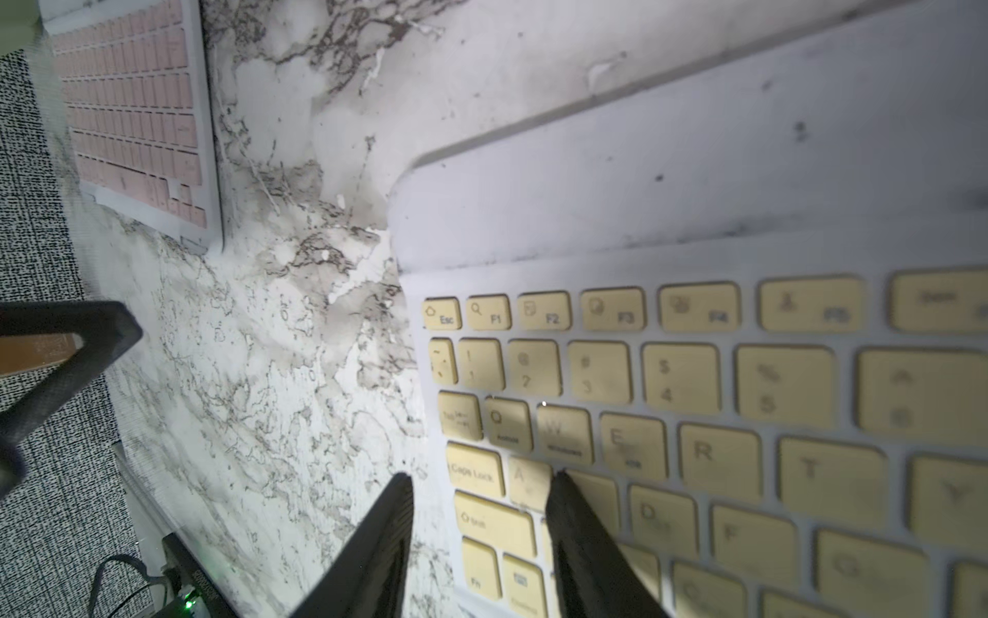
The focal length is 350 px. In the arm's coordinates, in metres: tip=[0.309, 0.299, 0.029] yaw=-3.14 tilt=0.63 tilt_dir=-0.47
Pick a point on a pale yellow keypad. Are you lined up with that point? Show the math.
Pale yellow keypad: pixel (787, 378)
Spot straight below the gripper: (508, 467)
Gap right in the image ≈ 0.060 m
Gap up in the image ≈ 0.042 m
Image right, in the arm's axes = (cos(yaw), sin(yaw)) = (cos(-3.14), sin(-3.14)) = (-1.000, -0.002)
Image up, in the arm's axes = (-sin(yaw), cos(yaw)) = (0.002, -1.000)
Move = gap right × image right + gap up × image up = 0.060 × (-1.000, -0.002) + 0.042 × (0.002, -1.000) = (-0.060, -0.042) m
Target = tip + move = (0.309, 0.299) + (-0.060, -0.042) = (0.249, 0.257) m
Distance to move = √((-0.060)² + (-0.042)²) = 0.073 m
Lined up (within 0.02 m)? 0.073 ≥ 0.02, so no
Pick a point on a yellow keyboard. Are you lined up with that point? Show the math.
Yellow keyboard: pixel (759, 419)
Spot straight below the gripper: (508, 467)
Gap right in the image ≈ 0.057 m
Gap up in the image ≈ 0.033 m
Image right, in the arm's axes = (cos(yaw), sin(yaw)) = (cos(-3.14), sin(-3.14)) = (-1.000, -0.002)
Image up, in the arm's axes = (-sin(yaw), cos(yaw)) = (0.002, -1.000)
Move = gap right × image right + gap up × image up = 0.057 × (-1.000, -0.002) + 0.033 × (0.002, -1.000) = (-0.057, -0.033) m
Target = tip + move = (0.309, 0.299) + (-0.057, -0.033) = (0.252, 0.266) m
Distance to move = √((-0.057)² + (-0.033)²) = 0.066 m
Lined up (within 0.02 m)? 0.066 ≥ 0.02, so no
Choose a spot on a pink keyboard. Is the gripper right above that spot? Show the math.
Pink keyboard: pixel (121, 58)
Spot straight below the gripper: (508, 467)
Gap right in the image ≈ -0.264 m
Gap up in the image ≈ 0.159 m
Image right, in the arm's axes = (cos(yaw), sin(yaw)) = (cos(-3.14), sin(-3.14)) = (-1.000, -0.002)
Image up, in the arm's axes = (-sin(yaw), cos(yaw)) = (0.002, -1.000)
Move = gap right × image right + gap up × image up = -0.264 × (-1.000, -0.002) + 0.159 × (0.002, -1.000) = (0.264, -0.158) m
Target = tip + move = (0.309, 0.299) + (0.264, -0.158) = (0.573, 0.141) m
Distance to move = √(0.264² + (-0.158)²) = 0.308 m
Lined up (within 0.02 m)? 0.308 ≥ 0.02, so no
